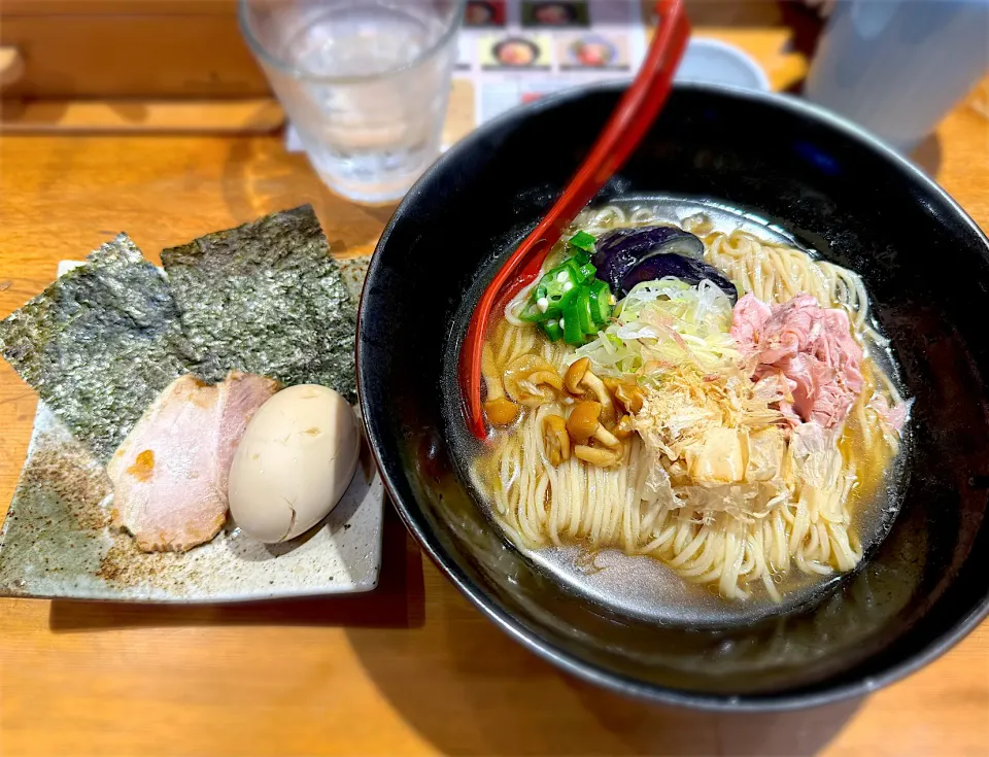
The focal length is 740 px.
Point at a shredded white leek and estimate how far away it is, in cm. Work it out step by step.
Pixel: (664, 329)
Edges: (576, 353), (730, 314)
Size in pixels = sqrt((730 - 576)^2 + (353 - 314)^2) = 159 px
True size ≈ 5.4 cm
Distance from the camera = focal length * true size / size in pixels = 740 * 5.4 / 159 = 25.1 cm
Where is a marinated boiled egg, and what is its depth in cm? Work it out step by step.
Pixel: (294, 462)
Edges: (252, 535), (333, 390)
Size in pixels = sqrt((333 - 252)^2 + (535 - 390)^2) = 166 px
True size ≈ 5.5 cm
Distance from the camera = focal length * true size / size in pixels = 740 * 5.5 / 166 = 24.5 cm
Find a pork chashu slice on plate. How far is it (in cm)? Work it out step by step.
Pixel: (183, 460)
Edges: (136, 541), (235, 372)
Size in pixels = sqrt((235 - 136)^2 + (541 - 372)^2) = 196 px
True size ≈ 6.9 cm
Distance from the camera = focal length * true size / size in pixels = 740 * 6.9 / 196 = 26.1 cm
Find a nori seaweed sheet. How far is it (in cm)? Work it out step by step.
Pixel: (267, 302)
Edges: (180, 246), (353, 366)
Size in pixels = sqrt((353 - 180)^2 + (366 - 246)^2) = 211 px
True size ≈ 7.9 cm
Distance from the camera = focal length * true size / size in pixels = 740 * 7.9 / 211 = 27.7 cm
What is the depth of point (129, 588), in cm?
23.4
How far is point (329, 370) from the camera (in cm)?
27.3
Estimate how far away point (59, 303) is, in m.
0.26
